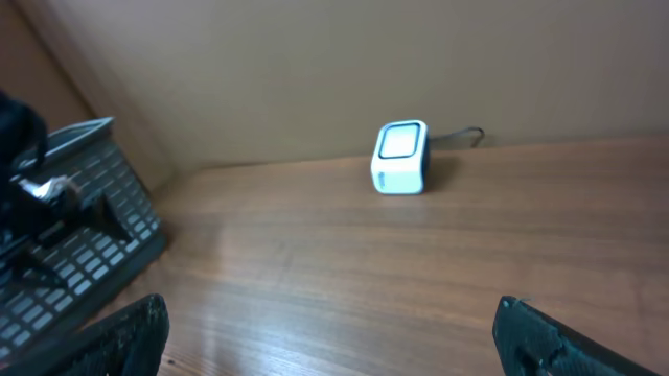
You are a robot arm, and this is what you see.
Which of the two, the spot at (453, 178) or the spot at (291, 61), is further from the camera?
the spot at (291, 61)
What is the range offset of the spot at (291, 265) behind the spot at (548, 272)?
160 mm
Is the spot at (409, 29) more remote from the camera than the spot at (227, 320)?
yes
